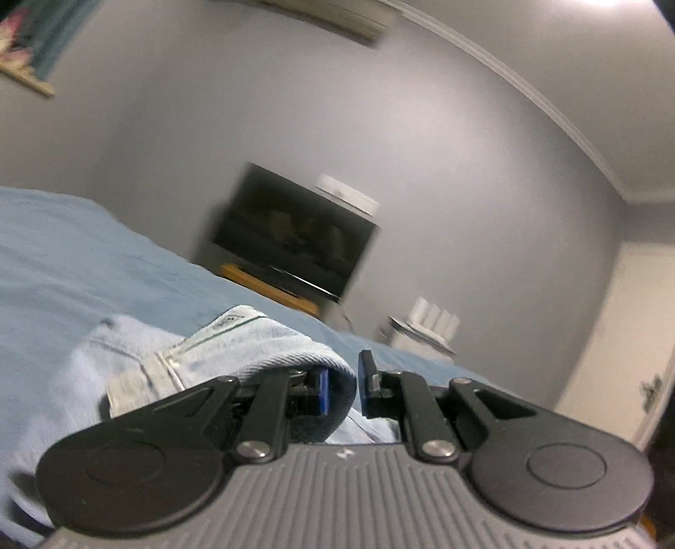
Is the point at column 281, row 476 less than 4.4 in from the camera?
yes
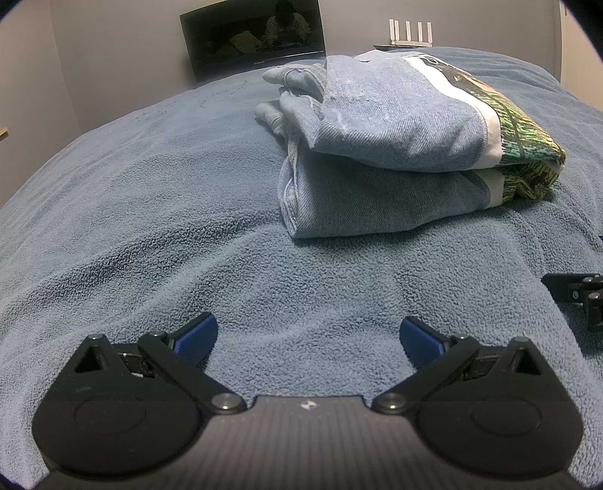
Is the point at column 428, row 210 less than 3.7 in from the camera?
no
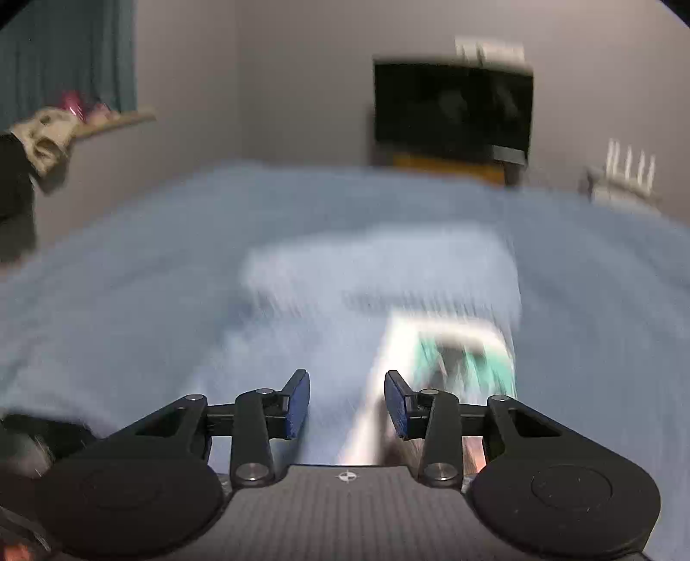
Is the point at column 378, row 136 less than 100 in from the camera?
yes
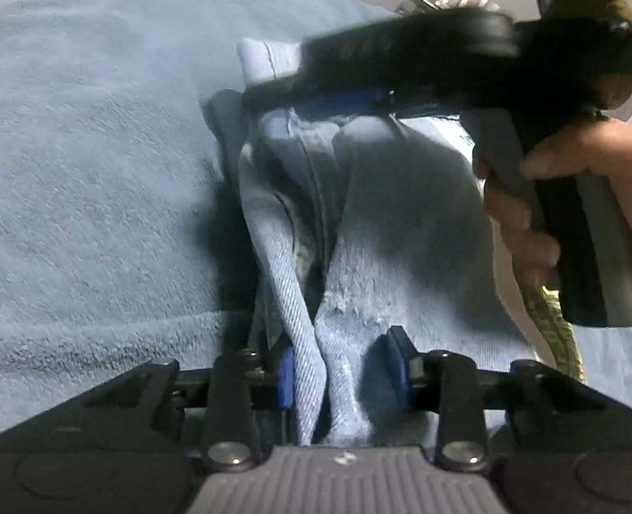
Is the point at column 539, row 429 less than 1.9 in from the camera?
no
